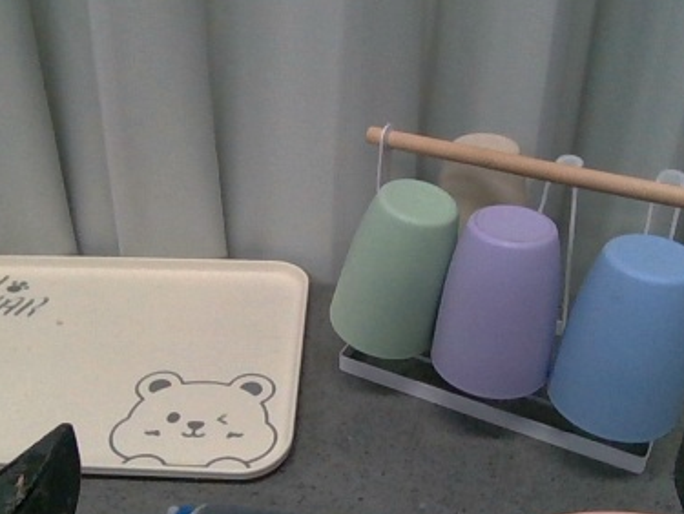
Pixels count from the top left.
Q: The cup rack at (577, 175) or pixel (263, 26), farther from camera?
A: pixel (263, 26)
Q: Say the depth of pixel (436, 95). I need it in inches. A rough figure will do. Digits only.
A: 25
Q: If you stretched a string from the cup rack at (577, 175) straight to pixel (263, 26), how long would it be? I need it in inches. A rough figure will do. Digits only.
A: 11
